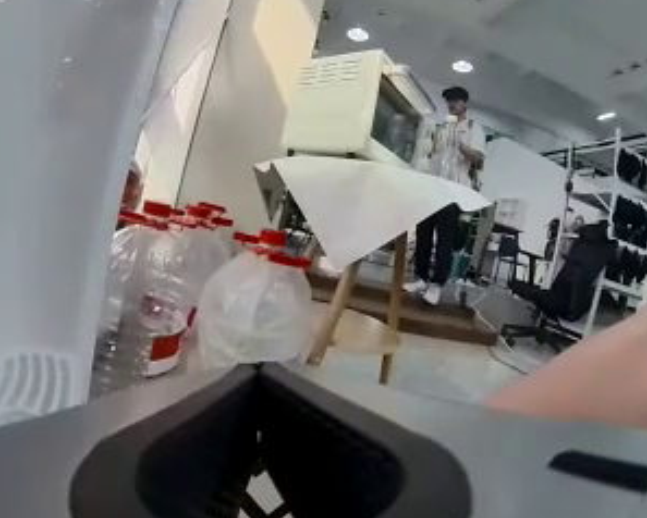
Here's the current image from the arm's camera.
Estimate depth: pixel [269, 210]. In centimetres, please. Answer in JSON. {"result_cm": 101.6}
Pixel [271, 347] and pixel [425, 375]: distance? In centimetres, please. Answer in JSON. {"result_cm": 128.4}
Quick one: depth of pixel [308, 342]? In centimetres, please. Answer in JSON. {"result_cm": 81.6}
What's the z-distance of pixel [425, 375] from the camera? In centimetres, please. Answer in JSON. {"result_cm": 172.1}
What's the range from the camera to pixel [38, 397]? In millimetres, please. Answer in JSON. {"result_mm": 119}
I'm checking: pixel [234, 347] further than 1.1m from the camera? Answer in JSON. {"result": false}
